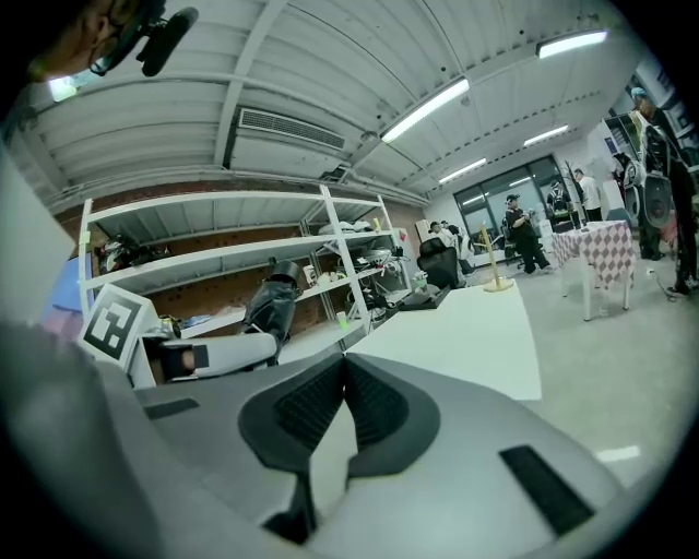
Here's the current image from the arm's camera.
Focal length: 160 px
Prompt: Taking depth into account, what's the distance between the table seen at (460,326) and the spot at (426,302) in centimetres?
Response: 32

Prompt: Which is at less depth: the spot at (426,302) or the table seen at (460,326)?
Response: table seen at (460,326)

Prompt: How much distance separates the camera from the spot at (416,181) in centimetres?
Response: 347

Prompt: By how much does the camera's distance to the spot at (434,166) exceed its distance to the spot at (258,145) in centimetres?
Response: 180

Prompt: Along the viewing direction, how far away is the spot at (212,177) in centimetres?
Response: 134

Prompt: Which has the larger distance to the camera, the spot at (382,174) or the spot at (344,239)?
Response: spot at (382,174)

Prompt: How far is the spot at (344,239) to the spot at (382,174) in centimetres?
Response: 253

